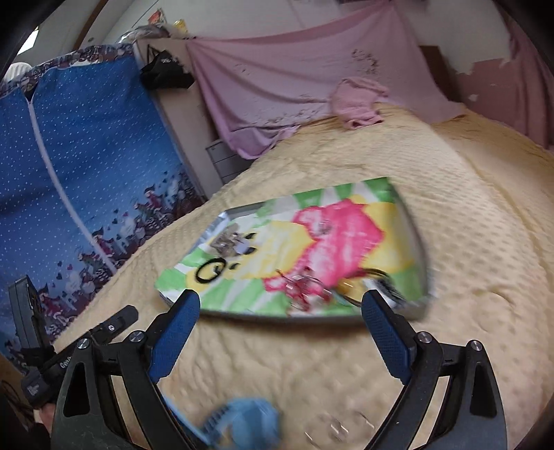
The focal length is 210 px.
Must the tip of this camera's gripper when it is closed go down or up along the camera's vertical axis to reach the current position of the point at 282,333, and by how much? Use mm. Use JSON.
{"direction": "down", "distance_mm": 66}

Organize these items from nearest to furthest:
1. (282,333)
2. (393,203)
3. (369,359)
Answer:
(369,359), (282,333), (393,203)

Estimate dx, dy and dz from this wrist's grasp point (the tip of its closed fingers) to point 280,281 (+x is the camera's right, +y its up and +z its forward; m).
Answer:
(0.002, -0.026, 0.141)

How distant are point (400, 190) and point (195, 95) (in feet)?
5.29

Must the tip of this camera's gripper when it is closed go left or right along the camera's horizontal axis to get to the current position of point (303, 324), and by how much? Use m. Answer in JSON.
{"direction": "right", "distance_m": 0.024}

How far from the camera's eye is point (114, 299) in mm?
330

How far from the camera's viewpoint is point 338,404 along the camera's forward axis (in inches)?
4.83

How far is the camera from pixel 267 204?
1.382 ft

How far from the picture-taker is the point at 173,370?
190 millimetres

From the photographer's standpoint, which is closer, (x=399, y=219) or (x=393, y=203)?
(x=399, y=219)

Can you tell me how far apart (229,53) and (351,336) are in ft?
6.20

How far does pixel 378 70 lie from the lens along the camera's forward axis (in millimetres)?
1016

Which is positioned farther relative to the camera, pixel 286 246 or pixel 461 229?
pixel 286 246

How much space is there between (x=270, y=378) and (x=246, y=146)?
53.22 inches

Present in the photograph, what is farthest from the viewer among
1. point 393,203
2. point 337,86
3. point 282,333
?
point 337,86

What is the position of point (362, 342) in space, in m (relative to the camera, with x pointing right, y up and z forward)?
(0.076, -0.098, 0.164)

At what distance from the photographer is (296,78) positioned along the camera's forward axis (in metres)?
1.20

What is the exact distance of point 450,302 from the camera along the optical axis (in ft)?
0.51

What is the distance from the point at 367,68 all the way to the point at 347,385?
165.3cm

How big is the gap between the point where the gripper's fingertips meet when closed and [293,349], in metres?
0.10

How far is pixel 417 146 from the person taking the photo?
0.48m

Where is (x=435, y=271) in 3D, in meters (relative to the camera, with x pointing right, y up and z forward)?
(0.181, -0.043, 0.194)

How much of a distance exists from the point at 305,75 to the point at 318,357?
159.6 cm

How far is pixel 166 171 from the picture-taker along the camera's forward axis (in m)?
1.03

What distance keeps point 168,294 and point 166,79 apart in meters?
1.31

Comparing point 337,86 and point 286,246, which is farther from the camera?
point 337,86

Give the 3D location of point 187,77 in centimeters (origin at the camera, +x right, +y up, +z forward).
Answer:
(-59.8, 103.5, 103.0)
